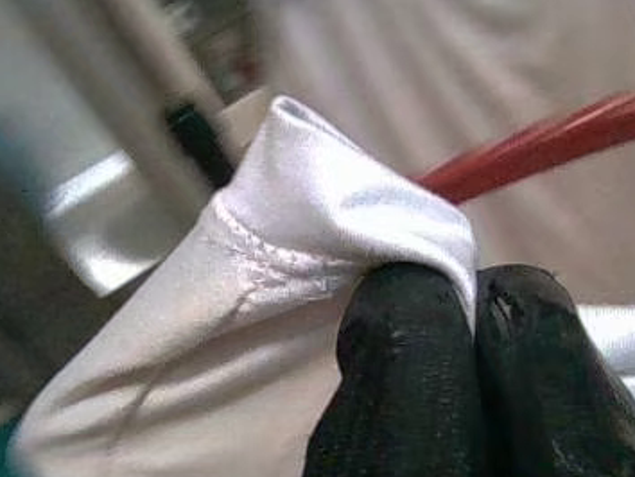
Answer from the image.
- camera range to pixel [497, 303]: 7.8 centimetres
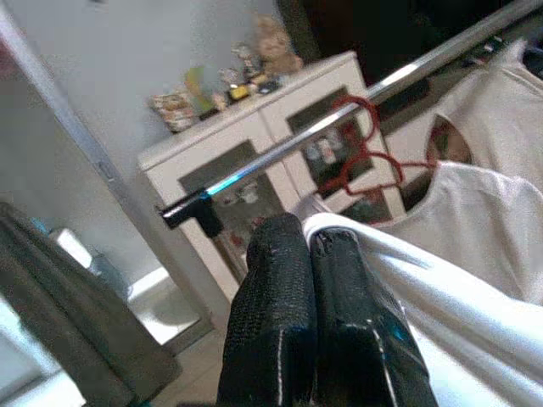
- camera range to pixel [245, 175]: 37.4 centimetres
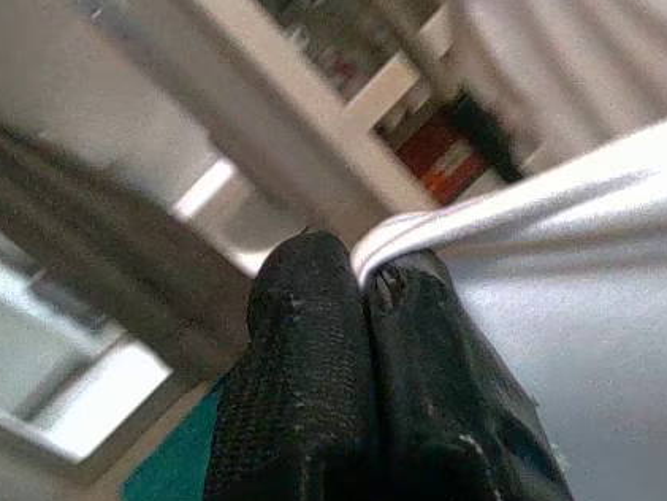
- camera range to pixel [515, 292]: 9.4 centimetres
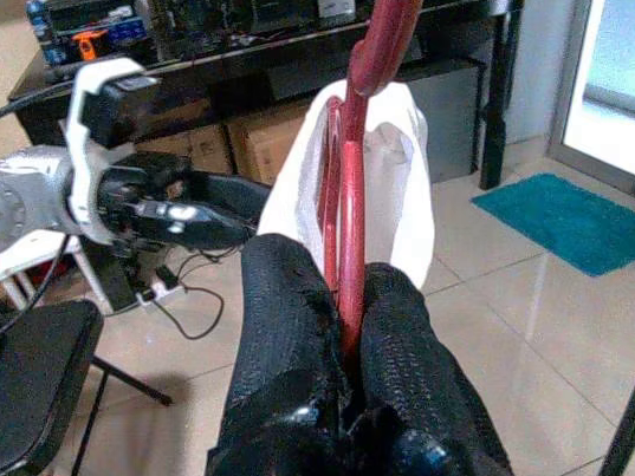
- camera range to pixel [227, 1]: 119.7 centimetres
